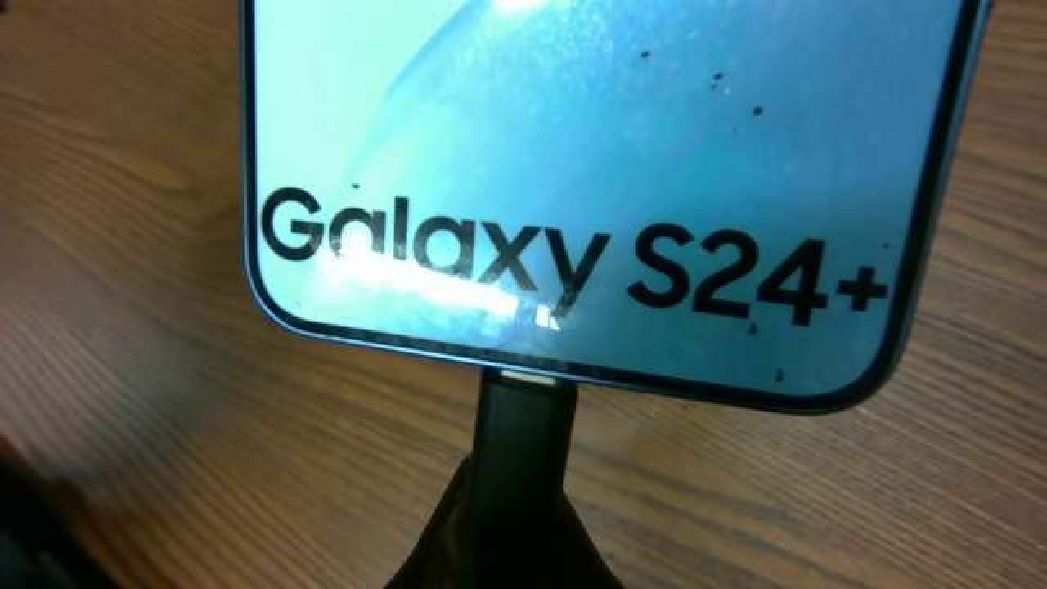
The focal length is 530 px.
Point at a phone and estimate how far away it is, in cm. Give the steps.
Location: (591, 190)
Edges: (246, 206), (938, 206)
Apparent size = 938 - 246 = 692 px
Actual size ~ 7.2 cm
Depth = focal length * actual size / apparent size = 530 * 7.2 / 692 = 5.5 cm
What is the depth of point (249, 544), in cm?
26.1
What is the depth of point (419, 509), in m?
0.238
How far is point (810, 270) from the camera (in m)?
0.052
